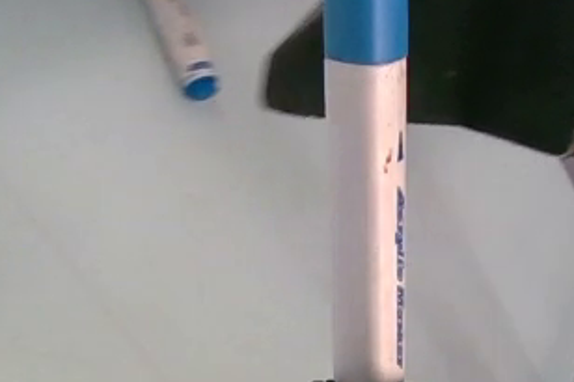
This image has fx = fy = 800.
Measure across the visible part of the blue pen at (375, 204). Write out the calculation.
Real size ≈ 1.2 cm
Edge pixels: (334, 206), (405, 204)
Size in the image = sqrt((405 - 334)^2 + (206 - 204)^2) = 71 px
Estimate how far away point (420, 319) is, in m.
0.43
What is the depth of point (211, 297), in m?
0.32
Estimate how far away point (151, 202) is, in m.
0.32
